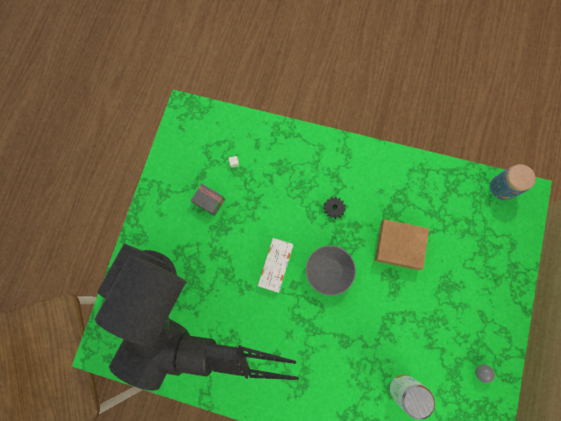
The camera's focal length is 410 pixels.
Input: Find the depth of the ball at (x=485, y=373). Report lengths in cm.
Output: 90.6
Input: So is the can at (x=412, y=396) further from the camera than 200 centimeters, would you say?
Output: Nope.
Input: Give me the depth of the gear at (x=336, y=203). Report lengths in cm.
Output: 102.7
Input: Distance of the surface at (x=276, y=247) from the lens? Report lengths in cm.
Output: 100.4
